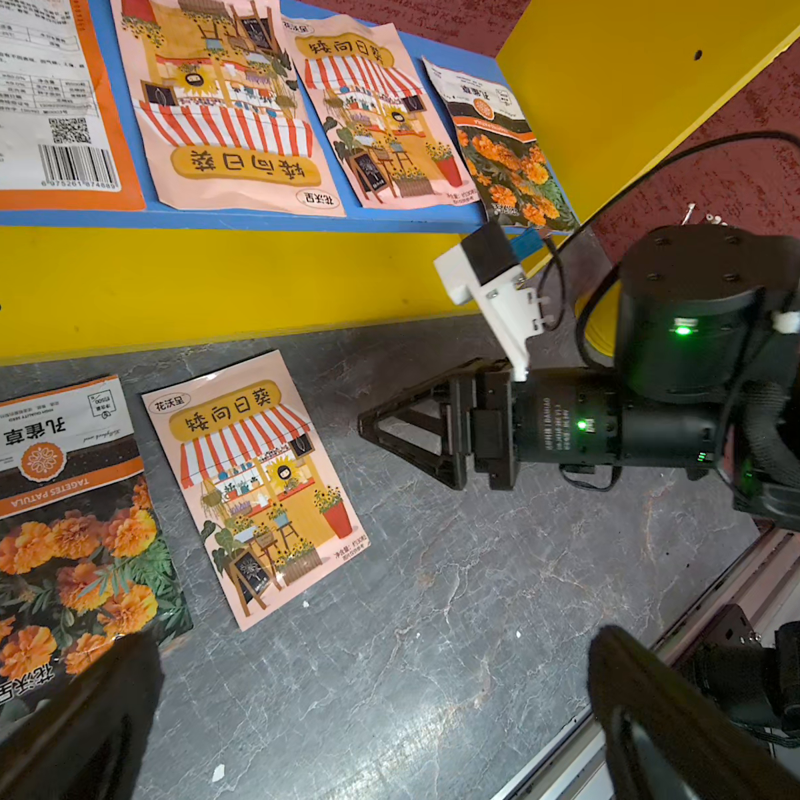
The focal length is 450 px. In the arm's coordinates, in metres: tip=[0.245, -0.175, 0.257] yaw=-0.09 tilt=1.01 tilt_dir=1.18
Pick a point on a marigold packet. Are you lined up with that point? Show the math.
Marigold packet: at (55, 551)
Spot straight below the gripper: (213, 646)
Error right in the image ~ -0.102 m
Error up in the image ~ 0.050 m
Image right, in the arm's axes = (cos(yaw), sin(yaw)) = (cos(-0.09), sin(-0.09)) = (0.996, -0.090)
Image up, in the arm's axes = (-sin(yaw), cos(yaw)) = (0.090, 0.996)
Move = error right * image right + error up * image up = -0.102 * (0.996, -0.090) + 0.050 * (0.090, 0.996) = (-0.097, 0.059) m
Goal = tip + move = (0.245, -0.175) + (-0.097, 0.059) = (0.148, -0.116) m
Distance to move = sqrt((-0.097)**2 + 0.059**2) = 0.114 m
Lined up (within 0.02 m)? 0.114 >= 0.02, so no
